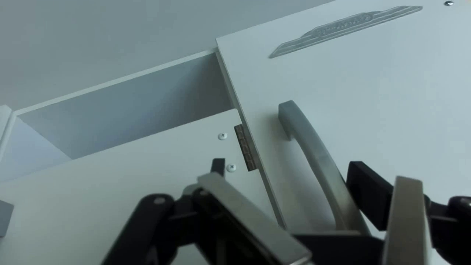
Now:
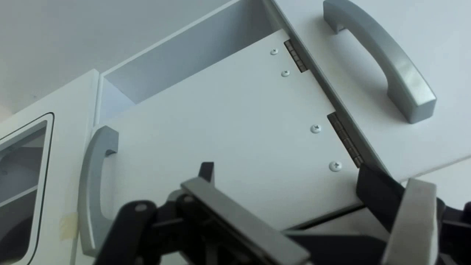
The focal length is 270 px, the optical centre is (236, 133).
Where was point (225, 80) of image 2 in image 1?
[162, 159]
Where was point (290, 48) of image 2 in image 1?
[240, 136]
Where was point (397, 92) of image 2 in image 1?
hidden
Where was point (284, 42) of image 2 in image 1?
[235, 127]
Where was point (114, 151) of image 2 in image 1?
[2, 234]
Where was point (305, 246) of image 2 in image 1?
on the gripper
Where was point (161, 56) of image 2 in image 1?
[96, 102]
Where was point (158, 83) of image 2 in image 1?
[89, 129]
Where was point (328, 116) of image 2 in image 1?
hidden
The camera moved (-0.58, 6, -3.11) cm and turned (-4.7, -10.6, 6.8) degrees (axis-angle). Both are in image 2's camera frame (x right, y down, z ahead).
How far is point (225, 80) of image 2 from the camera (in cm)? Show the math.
Match in image 1: (162, 159)
Lens distortion: small
Without the rotation = (162, 159) rotated by (4.7, 10.6, -6.8) degrees = (216, 142)
Disparity in y = 142 - 80 = 62 px
Pixels from centre = 142 - 133 = 9 px
Depth = (focal length * move down - pixels from centre * move ahead) / disparity = (270 * 6 - 9 * (-3.11)) / 62 = (1620 - (-27.99)) / 62 = 1647.99 / 62 = 26.6 cm
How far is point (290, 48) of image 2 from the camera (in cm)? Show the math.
Match in image 1: (240, 136)
Lens distortion: small
Without the rotation = (240, 136) rotated by (4.7, 10.6, -6.8) degrees = (290, 110)
Disparity in y = 110 - 48 = 62 px
Pixels from centre = 110 - 133 = -23 px
Depth = (focal length * move down - pixels from centre * move ahead) / disparity = (270 * 6 - (-23) * (-3.11)) / 62 = (1620 - 71.53) / 62 = 1548.47 / 62 = 25.0 cm
